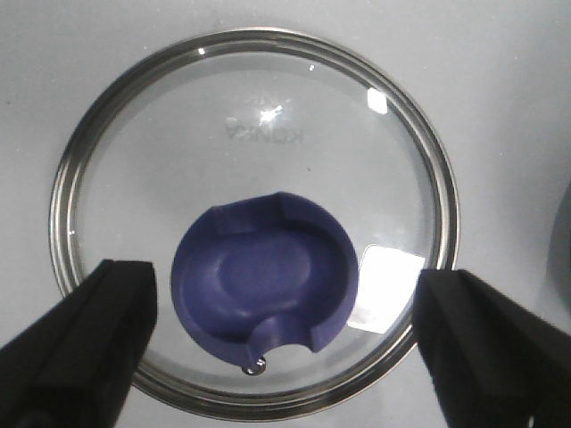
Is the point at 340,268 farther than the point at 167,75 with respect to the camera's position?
No

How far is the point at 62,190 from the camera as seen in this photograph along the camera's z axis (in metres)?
0.189

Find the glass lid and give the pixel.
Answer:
(260,143)

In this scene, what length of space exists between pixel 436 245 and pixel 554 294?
2.71 inches

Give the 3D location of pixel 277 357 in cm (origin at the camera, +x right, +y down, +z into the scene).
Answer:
(-0.4, 7.9, 21.3)

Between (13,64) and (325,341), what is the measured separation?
0.164 m

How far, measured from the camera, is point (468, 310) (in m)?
0.092

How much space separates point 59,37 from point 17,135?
0.045 m

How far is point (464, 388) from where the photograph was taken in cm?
7.9

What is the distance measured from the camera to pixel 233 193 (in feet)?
0.644

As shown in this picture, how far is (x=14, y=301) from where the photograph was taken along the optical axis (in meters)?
0.197

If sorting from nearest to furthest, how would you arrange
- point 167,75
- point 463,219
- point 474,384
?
point 474,384
point 167,75
point 463,219

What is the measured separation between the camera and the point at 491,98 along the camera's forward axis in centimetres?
19.8

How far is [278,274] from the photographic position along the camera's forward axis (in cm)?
15.1

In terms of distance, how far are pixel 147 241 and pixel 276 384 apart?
0.093 m

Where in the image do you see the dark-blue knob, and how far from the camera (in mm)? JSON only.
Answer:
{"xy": [263, 277], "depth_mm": 151}

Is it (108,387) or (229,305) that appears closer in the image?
(108,387)

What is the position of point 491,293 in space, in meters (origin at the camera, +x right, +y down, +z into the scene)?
(0.042, 0.021, 0.091)

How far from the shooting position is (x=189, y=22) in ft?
0.599
